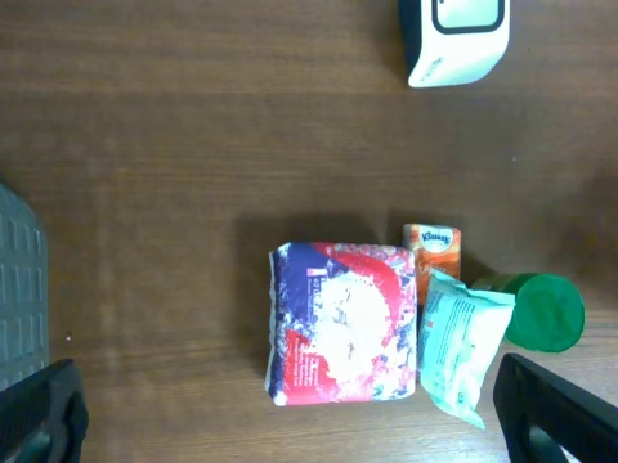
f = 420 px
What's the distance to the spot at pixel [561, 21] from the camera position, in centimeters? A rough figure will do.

49 centimeters

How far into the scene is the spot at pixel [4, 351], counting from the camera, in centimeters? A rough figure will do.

27 centimeters

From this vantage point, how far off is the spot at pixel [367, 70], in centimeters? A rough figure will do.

45 centimeters

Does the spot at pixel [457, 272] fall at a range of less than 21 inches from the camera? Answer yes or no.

yes

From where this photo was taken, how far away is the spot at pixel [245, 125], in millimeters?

416 millimeters

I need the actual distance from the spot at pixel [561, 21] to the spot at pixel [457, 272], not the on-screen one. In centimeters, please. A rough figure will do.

33 centimeters

